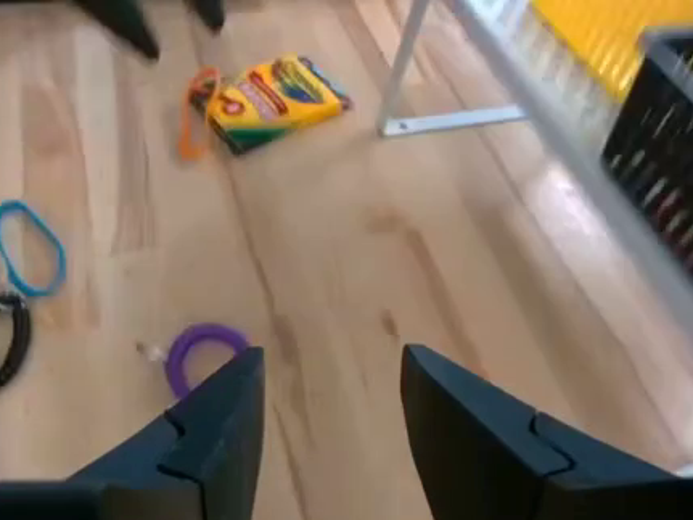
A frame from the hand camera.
### Is the robot's tool lined up with the yellow-green Crayola crayon box near (282, 97), allowing 3 cm of error? Write 1 for yes and 0 for no.
0

### From the wrist camera view, is the yellow basket near (598, 24) on the gripper's left side? Write 1 for yes and 0 for no.
0

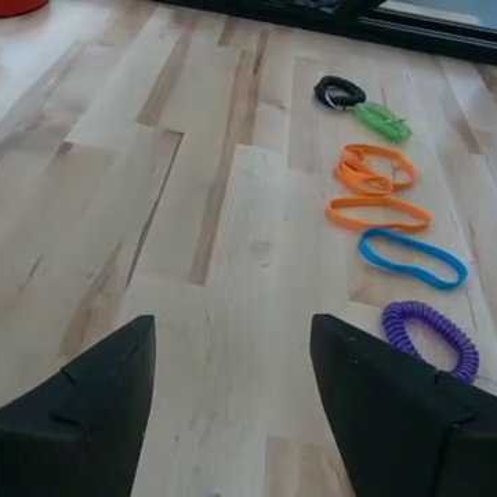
### From the wrist camera view, is the ribbed purple coil near (410, 309) on the gripper's left side? Write 1 for yes and 0 for no.
0

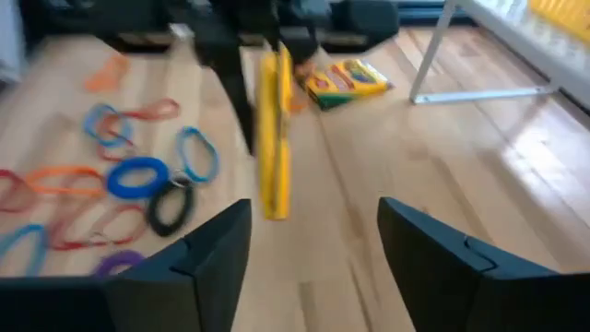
### From the wrist camera view, is the yellow-green crayon box near (351, 81) on the gripper's left side? Write 1 for yes and 0 for no.
0

